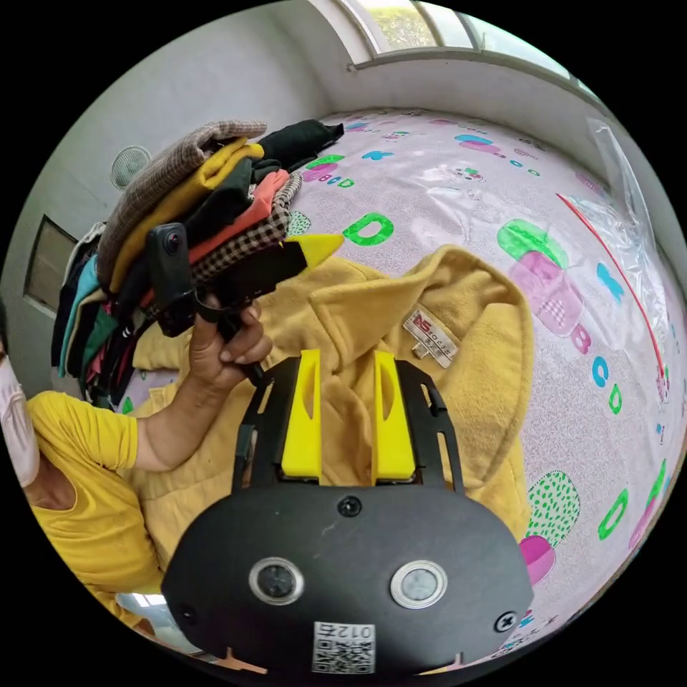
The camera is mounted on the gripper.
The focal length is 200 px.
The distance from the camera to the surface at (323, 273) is 247 mm.
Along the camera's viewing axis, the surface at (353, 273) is 240 mm out.
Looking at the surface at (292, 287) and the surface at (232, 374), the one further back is the surface at (292, 287).
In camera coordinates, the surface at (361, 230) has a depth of 331 mm.
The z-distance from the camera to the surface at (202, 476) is 236 mm.
